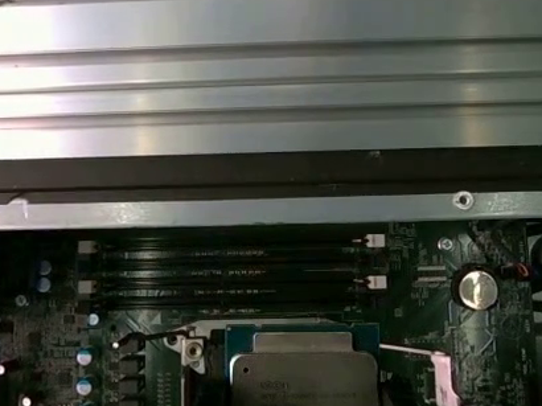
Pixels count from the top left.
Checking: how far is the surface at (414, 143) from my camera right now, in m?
0.311 m
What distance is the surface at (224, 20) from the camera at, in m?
0.317 m
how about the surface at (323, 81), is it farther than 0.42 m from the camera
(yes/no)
no
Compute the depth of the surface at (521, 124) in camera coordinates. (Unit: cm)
31.0 cm
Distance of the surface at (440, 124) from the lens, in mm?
311 mm
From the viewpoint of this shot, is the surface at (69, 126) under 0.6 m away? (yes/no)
yes
